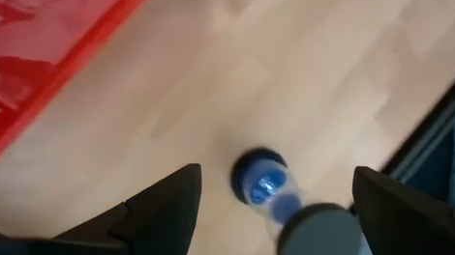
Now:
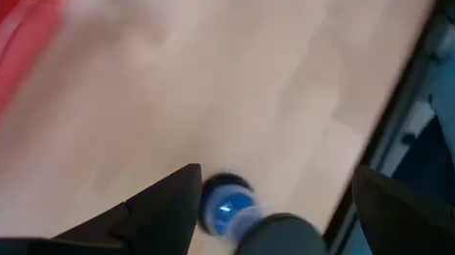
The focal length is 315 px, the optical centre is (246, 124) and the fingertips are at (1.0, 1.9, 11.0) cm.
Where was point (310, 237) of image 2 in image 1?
[348, 227]
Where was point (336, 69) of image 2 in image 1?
[392, 71]
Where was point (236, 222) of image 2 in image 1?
[275, 200]
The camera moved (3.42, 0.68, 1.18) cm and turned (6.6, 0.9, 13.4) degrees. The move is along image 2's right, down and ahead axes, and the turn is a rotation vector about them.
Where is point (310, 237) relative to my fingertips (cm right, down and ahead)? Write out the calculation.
Match in image 1: (348, 227)
Lens distortion: small
Corrected for the turn = (348, 227) rotated by (-6.6, -0.9, -13.4) degrees = (373, 240)
Shift in x = 373 - 310 = 63 px
Pixels from centre = 373 - 246 = 127 px
Depth = (focal length * move right - pixels from centre * move ahead) / shift = (315 * 3.42 - 127 * 1.18) / 63 = (1077.3 - 149.86) / 63 = 927.44 / 63 = 14.7 cm
Right of the camera = (x - centre x) * depth / focal length = (310 - 246) * 14.7 / 315 = 3.0 cm
Down from the camera = (y - centre y) * depth / focal length = (237 - 124) * 14.7 / 315 = 5.3 cm
Offset = (right, down, depth) - fingertips = (3.0, 5.3, 14.7) - (1.0, 1.9, 11.0) = (2.0, 3.4, 3.7) cm
Between the fingers? no
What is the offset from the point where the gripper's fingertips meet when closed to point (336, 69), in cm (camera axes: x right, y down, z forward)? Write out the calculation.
Match in image 1: (392, 71)
Lens distortion: small
Corrected for the turn = (392, 71) rotated by (-6.6, -0.9, -13.4) degrees = (372, 77)
Shift in x = 372 - 336 = 36 px
Pixels from centre = 372 - 246 = 126 px
Depth = (focal length * move right - pixels from centre * move ahead) / shift = (315 * 3.42 - 126 * 1.18) / 36 = (1077.3 - 148.68) / 36 = 928.62 / 36 = 25.8 cm
Right of the camera = (x - centre x) * depth / focal length = (336 - 246) * 25.8 / 315 = 7.4 cm
Down from the camera = (y - centre y) * depth / focal length = (69 - 124) * 25.8 / 315 = -4.5 cm
Offset = (right, down, depth) - fingertips = (7.4, -4.5, 25.8) - (1.0, 1.9, 11.0) = (6.4, -6.4, 14.8) cm
Between the fingers? no
